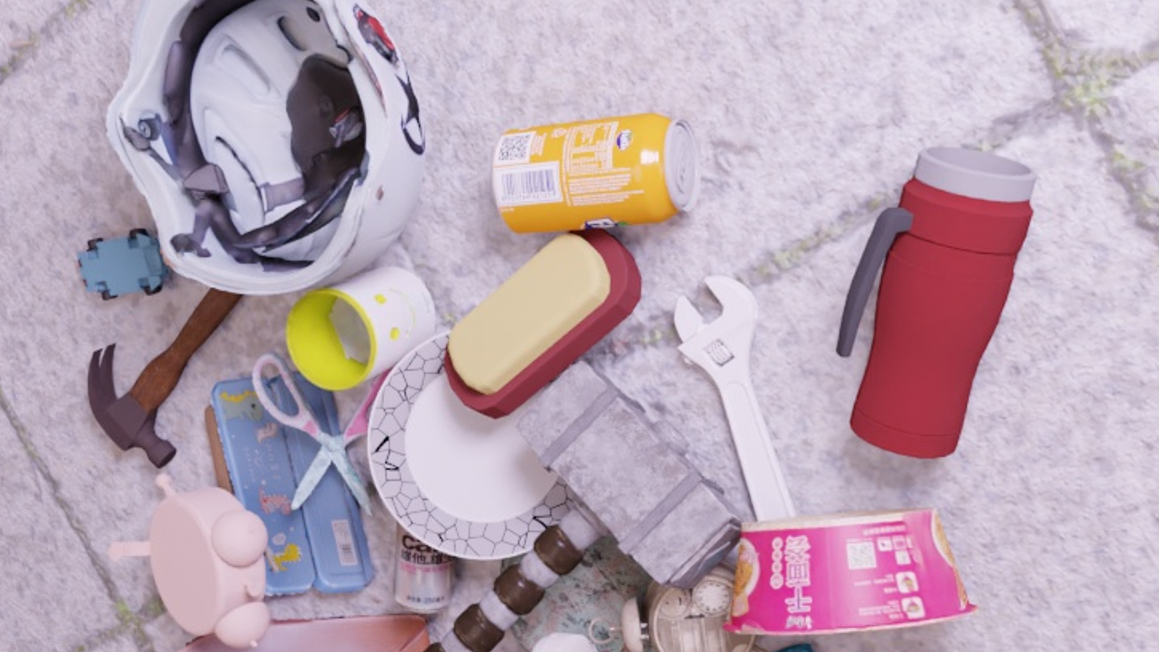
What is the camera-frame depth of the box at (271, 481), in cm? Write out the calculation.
Edges: (247, 376), (302, 592)
True size across the view ≈ 20.3 cm
Size in the image = √((302 − 247)² + (592 − 376)²) = 223 px
Focal length ≈ 1470 px
Distance from the camera = focal length × true size ÷ size in the image = 1470 × 20.3 ÷ 223 = 133.8 cm
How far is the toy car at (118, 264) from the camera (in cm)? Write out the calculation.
Edges: (81, 277), (162, 257)
True size across the view ≈ 7.6 cm
Size in the image = √((162 − 81)² + (277 − 257)²) = 83 px
Distance from the camera = focal length × true size ÷ size in the image = 1470 × 7.6 ÷ 83 = 134.6 cm
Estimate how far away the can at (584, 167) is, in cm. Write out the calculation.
Edges: (492, 180), (701, 160)
True size across the view ≈ 15.4 cm
Size in the image = √((701 − 492)² + (180 − 160)²) = 210 px
Distance from the camera = focal length × true size ÷ size in the image = 1470 × 15.4 ÷ 210 = 107.8 cm
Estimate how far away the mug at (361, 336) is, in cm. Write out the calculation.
Edges: (288, 353), (433, 302)
True size across the view ≈ 12.6 cm
Size in the image = √((433 − 288)² + (353 − 302)²) = 154 px
Distance from the camera = focal length × true size ÷ size in the image = 1470 × 12.6 ÷ 154 = 120.3 cm
